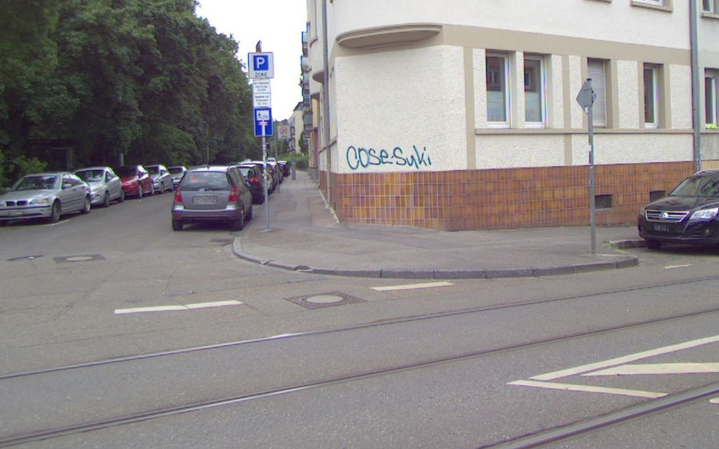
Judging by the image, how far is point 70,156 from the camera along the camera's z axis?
33375mm

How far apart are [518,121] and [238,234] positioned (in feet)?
22.4

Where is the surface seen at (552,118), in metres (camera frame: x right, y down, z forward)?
(4.69, -2.47, 15.45)

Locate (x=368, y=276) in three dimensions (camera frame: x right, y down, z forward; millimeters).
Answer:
(127, 718, 9511)

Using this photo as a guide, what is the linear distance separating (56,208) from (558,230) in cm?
1421

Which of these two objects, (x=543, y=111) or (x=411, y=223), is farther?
(x=543, y=111)

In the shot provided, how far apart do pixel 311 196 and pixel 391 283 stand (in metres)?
13.5

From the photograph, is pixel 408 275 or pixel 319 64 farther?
pixel 319 64

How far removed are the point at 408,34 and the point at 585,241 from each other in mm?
5523

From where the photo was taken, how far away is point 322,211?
1715cm

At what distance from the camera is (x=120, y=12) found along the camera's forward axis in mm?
28008

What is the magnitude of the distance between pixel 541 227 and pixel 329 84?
6444 mm

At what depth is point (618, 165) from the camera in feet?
54.9

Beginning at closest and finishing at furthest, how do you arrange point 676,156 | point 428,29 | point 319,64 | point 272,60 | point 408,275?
1. point 408,275
2. point 428,29
3. point 272,60
4. point 676,156
5. point 319,64

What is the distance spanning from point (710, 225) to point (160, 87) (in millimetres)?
32630

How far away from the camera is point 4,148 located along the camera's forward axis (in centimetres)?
2738

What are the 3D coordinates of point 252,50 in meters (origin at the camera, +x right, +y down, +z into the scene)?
(-2.48, -3.87, 14.74)

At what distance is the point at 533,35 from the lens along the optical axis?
589 inches

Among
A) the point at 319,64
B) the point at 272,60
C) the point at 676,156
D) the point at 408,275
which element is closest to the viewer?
the point at 408,275

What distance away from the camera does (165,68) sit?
1458 inches

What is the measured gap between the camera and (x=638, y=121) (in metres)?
17.0

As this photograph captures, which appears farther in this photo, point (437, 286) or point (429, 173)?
point (429, 173)

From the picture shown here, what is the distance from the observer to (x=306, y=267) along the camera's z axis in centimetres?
1029
